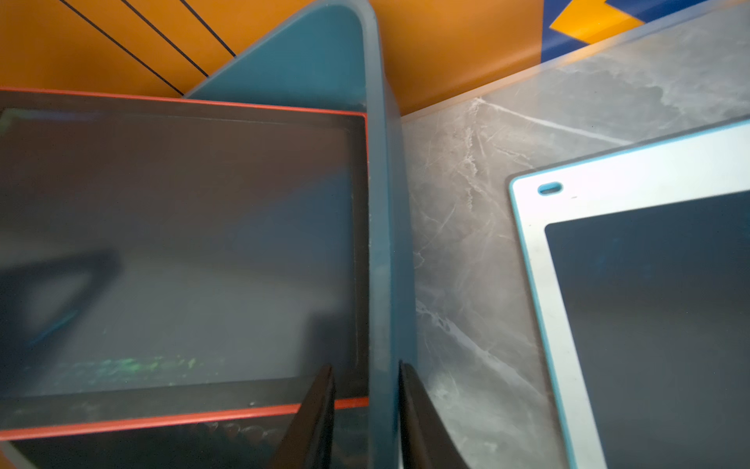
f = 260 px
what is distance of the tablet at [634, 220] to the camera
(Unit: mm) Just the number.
118

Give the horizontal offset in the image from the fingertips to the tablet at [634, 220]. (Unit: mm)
120 right

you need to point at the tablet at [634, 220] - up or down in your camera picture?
up

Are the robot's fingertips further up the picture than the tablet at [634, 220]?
no

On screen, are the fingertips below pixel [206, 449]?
no

